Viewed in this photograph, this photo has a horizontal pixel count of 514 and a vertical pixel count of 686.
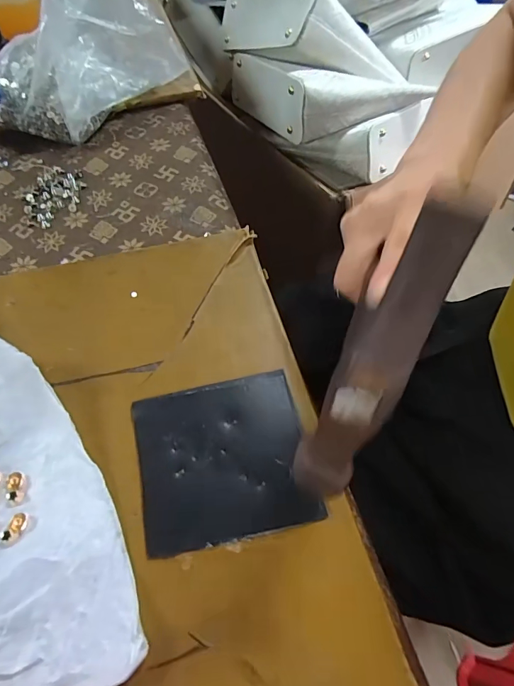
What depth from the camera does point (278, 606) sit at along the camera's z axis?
0.233 metres

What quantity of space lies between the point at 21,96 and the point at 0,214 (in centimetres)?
14.0

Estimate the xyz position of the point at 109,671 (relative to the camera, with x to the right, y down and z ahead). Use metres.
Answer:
(-0.073, 0.162, 0.211)

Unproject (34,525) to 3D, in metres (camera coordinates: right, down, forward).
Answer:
(-0.133, 0.108, 0.247)

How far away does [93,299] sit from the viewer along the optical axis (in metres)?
0.326

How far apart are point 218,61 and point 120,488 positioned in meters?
0.874

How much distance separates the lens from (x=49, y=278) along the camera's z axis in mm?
333

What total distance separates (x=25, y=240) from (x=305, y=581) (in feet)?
1.164

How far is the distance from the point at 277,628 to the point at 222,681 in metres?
0.036

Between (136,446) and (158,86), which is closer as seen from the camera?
(136,446)

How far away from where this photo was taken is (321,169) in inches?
27.13

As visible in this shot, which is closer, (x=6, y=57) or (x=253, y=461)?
(x=253, y=461)

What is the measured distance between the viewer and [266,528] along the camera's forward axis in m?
0.251

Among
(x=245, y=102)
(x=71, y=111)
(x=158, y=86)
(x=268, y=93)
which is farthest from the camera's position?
(x=245, y=102)

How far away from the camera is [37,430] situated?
267 mm

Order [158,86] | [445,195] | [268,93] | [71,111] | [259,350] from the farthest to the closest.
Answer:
1. [268,93]
2. [158,86]
3. [71,111]
4. [259,350]
5. [445,195]

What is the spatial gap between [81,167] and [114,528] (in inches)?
13.88

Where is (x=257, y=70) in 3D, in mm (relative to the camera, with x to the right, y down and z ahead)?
(1, -453, 645)

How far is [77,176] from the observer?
0.399 metres

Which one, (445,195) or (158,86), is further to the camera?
(158,86)

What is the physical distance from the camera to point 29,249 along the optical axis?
35.9 cm

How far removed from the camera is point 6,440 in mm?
266

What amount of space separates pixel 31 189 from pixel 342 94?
1.455 ft
